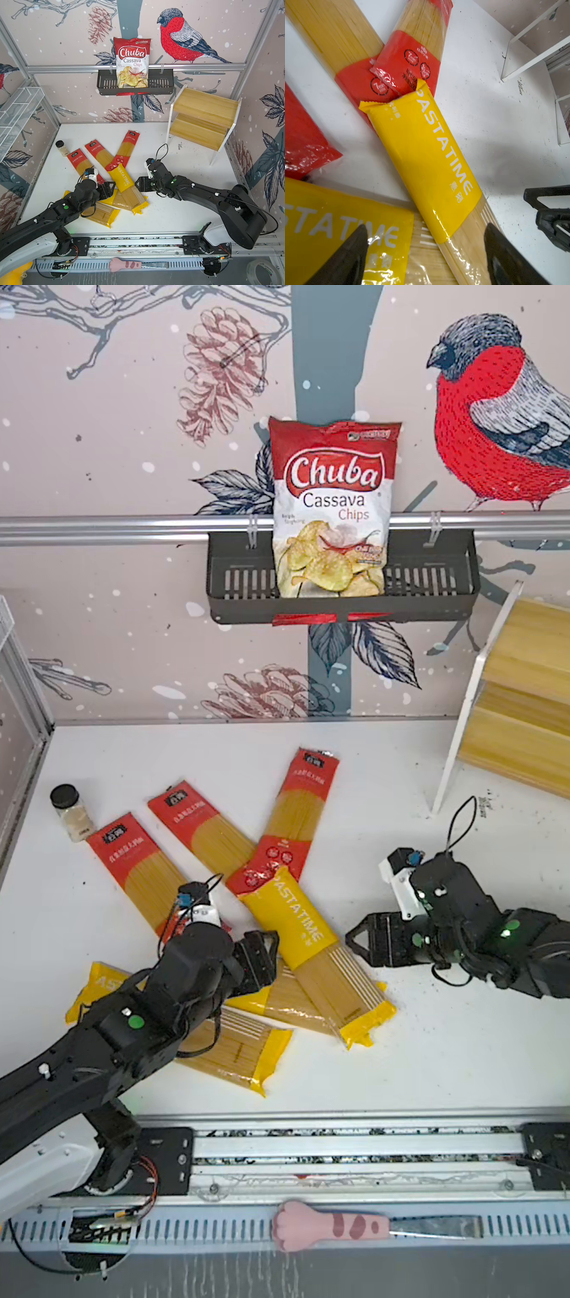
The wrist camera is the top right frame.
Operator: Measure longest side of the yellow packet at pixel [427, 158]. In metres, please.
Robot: 0.138m
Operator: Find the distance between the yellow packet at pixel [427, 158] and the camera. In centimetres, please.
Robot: 16.8cm
